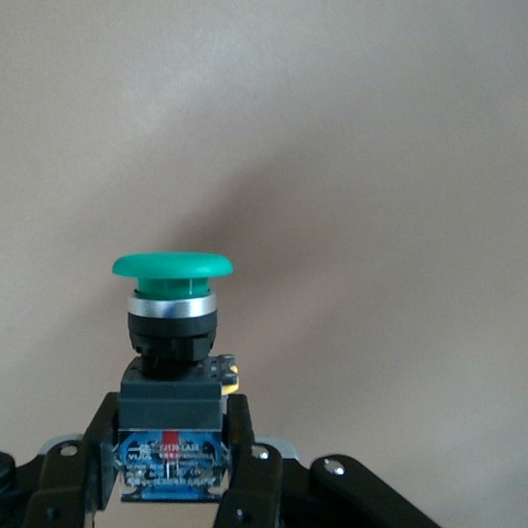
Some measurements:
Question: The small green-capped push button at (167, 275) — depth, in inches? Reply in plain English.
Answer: The small green-capped push button at (167, 275) lies at roughly 5.2 inches from the camera.

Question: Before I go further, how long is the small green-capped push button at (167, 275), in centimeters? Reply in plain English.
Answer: Along its longest axis, the small green-capped push button at (167, 275) measures 3.4 centimeters.

